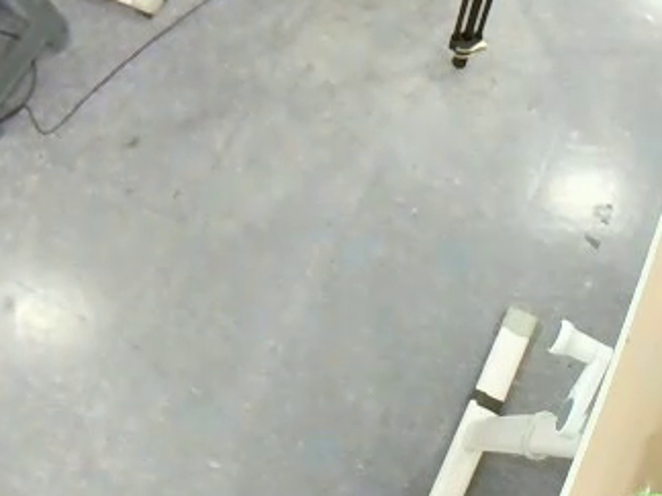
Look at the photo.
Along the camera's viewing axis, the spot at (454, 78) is 59in out.
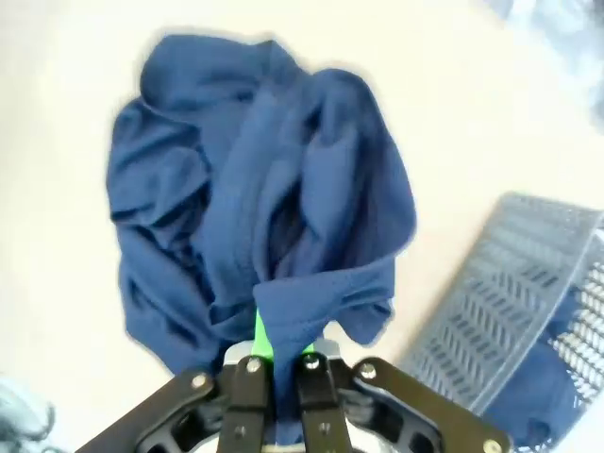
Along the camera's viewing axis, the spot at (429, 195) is 11in out.
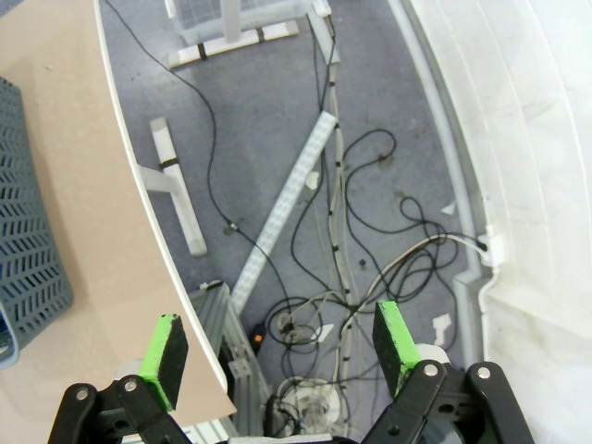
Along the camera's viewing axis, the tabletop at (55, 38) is 11in out.
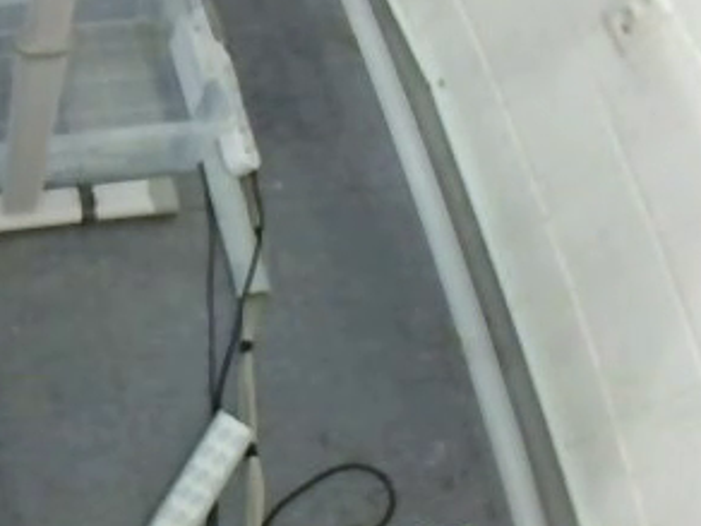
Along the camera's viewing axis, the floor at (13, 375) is 46in out.
